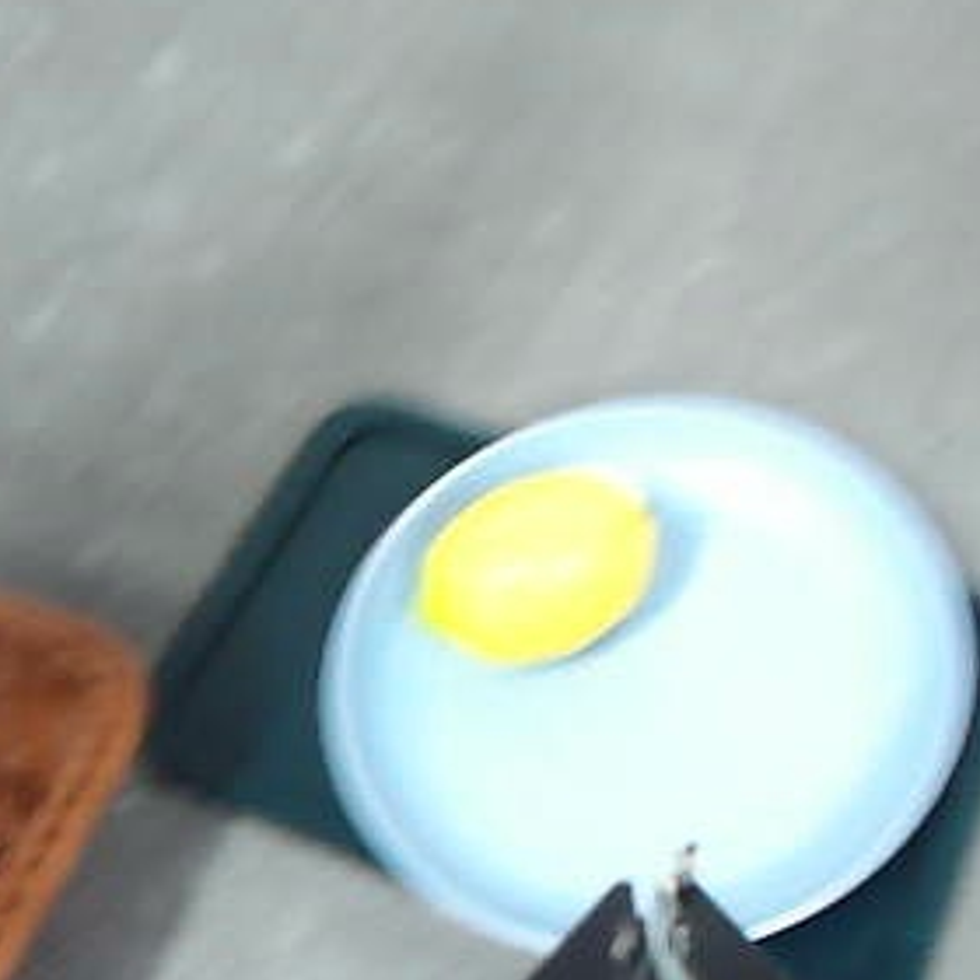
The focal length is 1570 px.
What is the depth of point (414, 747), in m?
0.50
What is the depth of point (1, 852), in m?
0.49
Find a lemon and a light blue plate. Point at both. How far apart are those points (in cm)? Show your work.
Lemon: pixel (544, 561), depth ≈ 47.9 cm
Light blue plate: pixel (771, 719), depth ≈ 50.4 cm
Difference across the image ≈ 8.7 cm
Depth difference = 50.4 - 47.9 = 2.5 cm
Straight-line distance = √(difference across the image² + depth difference²) = √(8.7² + 2.5²) = 9.1 cm
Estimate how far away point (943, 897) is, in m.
0.48
